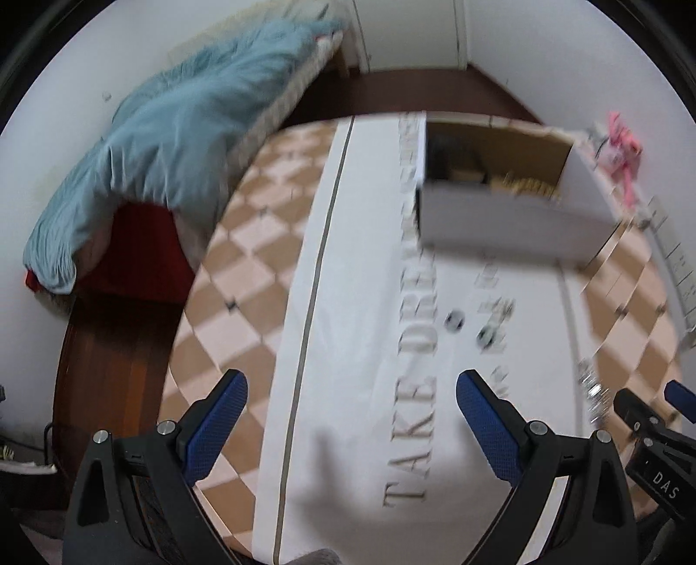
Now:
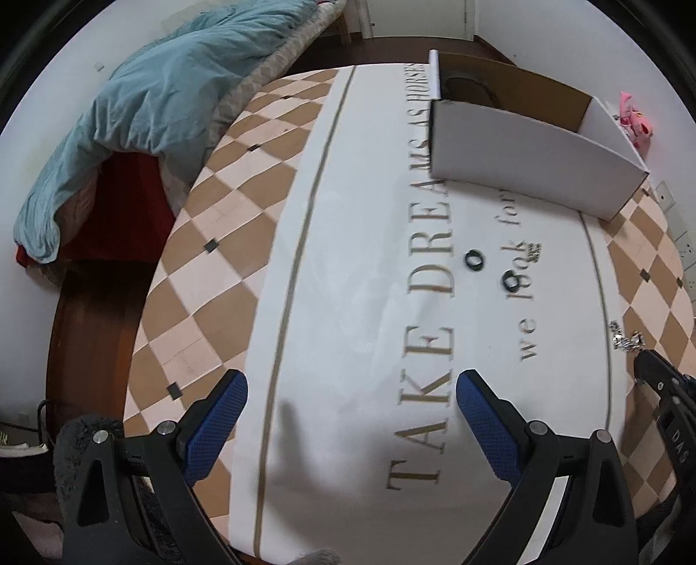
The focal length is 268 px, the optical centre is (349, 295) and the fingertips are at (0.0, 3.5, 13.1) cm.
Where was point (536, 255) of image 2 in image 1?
[511, 310]
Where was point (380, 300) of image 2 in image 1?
[376, 358]
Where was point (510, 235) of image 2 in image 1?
[489, 293]
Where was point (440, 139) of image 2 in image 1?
[426, 217]
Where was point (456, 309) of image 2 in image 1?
[438, 364]
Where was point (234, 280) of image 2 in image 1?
[254, 338]
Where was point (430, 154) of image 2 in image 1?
[419, 227]
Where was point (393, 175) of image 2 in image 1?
[387, 243]
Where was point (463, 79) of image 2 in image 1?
[448, 149]
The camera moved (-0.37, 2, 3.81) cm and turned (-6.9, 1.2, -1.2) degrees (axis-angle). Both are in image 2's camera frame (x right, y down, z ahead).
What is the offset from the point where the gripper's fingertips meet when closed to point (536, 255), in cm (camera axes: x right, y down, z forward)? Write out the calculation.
Same point in image 1: (511, 310)
Lens distortion: too large to triangulate
Estimated depth ≈ 14.9 cm
Right of the camera ≈ 12.8 cm
Down from the camera ≈ -2.8 cm
Offset = (right, down, depth) - fingertips = (12.8, -2.8, 14.9) - (0.0, 3.5, 13.1) = (12.8, -6.3, 1.8) cm
Would closing now pinch that exact spot? no
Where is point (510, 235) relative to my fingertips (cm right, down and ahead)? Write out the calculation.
Same point in image 1: (489, 293)
Lens distortion: too large to triangulate
Estimated depth ≈ 15.8 cm
Right of the camera ≈ 11.2 cm
Down from the camera ≈ -4.2 cm
Offset = (right, down, depth) - fingertips = (11.2, -4.2, 15.8) - (0.0, 3.5, 13.1) = (11.2, -7.7, 2.7) cm
Would closing now pinch that exact spot? no
